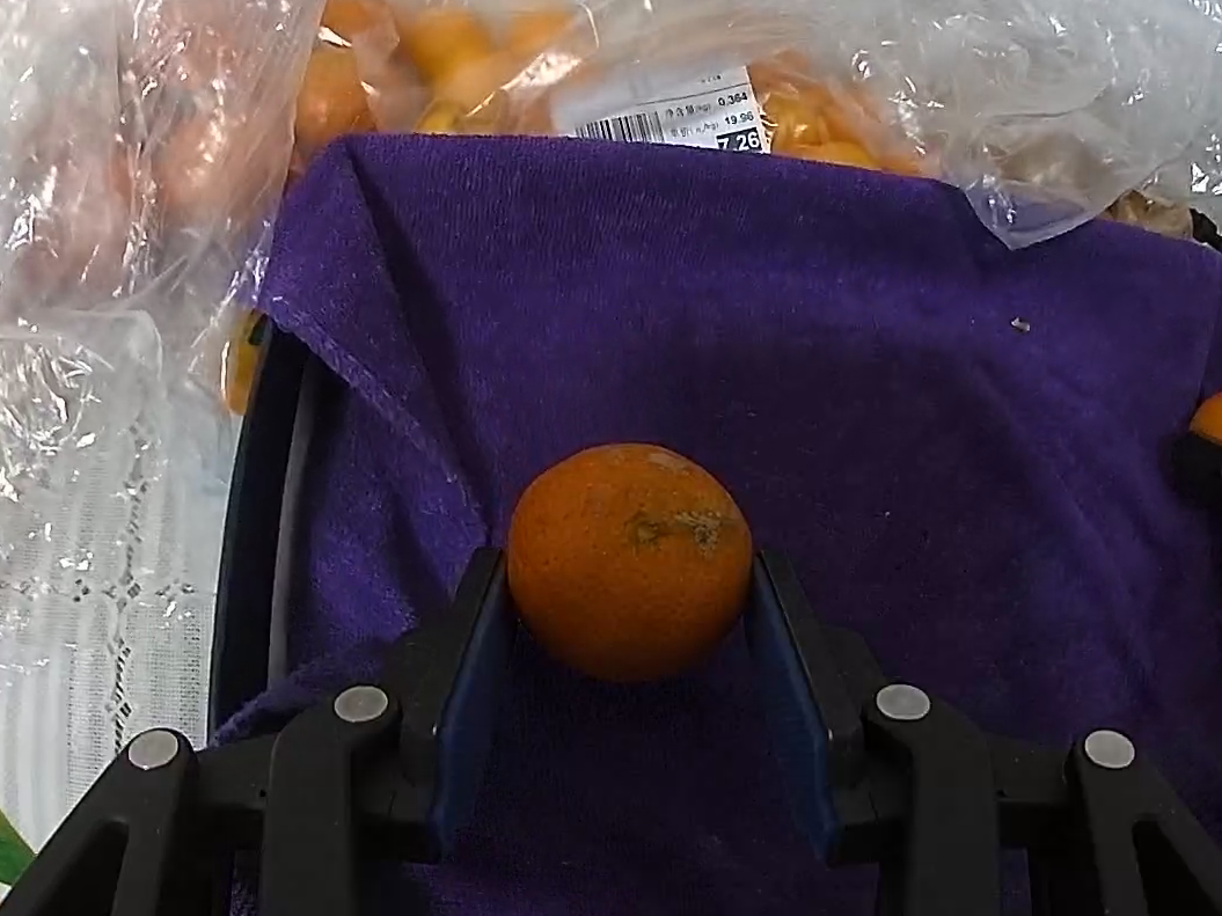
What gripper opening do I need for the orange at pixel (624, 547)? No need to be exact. ~38 millimeters.
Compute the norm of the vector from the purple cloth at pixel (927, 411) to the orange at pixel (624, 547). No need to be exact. ~108 millimeters.
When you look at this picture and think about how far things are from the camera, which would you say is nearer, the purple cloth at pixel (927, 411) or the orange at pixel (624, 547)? The orange.
